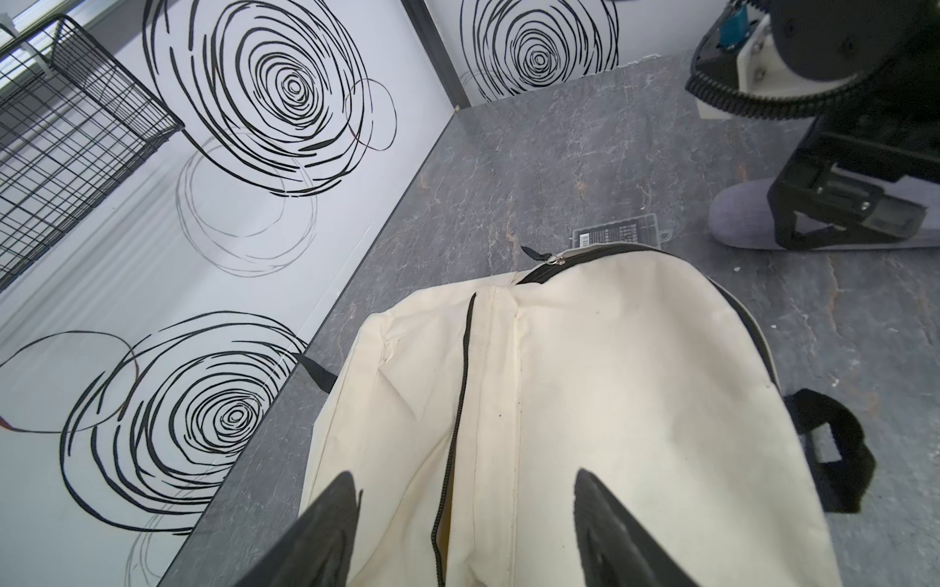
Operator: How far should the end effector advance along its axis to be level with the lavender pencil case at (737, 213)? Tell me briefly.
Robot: 0.230 m along the approach axis.
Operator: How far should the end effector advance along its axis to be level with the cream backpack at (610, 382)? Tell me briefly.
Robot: 0.133 m along the approach axis.
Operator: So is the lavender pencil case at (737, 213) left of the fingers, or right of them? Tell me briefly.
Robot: The lavender pencil case at (737, 213)? right.
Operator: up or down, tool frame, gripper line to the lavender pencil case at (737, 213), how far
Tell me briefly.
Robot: Just 0.019 m up.
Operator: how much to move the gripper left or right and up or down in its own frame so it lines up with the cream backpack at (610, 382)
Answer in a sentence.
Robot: Move the gripper 0.109 m to the right and 0.078 m down.
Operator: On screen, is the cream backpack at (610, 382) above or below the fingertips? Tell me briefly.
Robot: The cream backpack at (610, 382) appears above the fingertips in the camera image.
